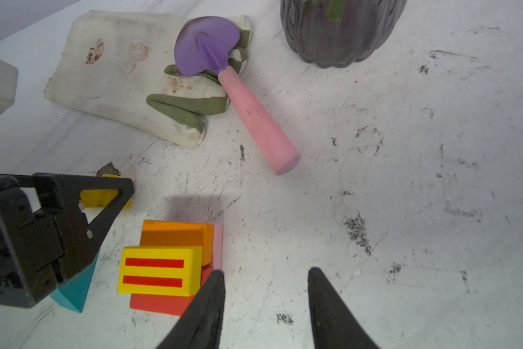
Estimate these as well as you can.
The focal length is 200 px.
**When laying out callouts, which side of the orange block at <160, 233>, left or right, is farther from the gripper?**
left

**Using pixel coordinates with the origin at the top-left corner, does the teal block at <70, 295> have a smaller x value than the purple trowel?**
yes

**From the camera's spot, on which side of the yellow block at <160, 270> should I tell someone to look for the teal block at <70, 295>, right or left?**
left

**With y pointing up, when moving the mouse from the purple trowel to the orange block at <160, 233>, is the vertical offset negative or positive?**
negative

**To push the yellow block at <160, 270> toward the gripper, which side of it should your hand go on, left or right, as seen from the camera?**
left

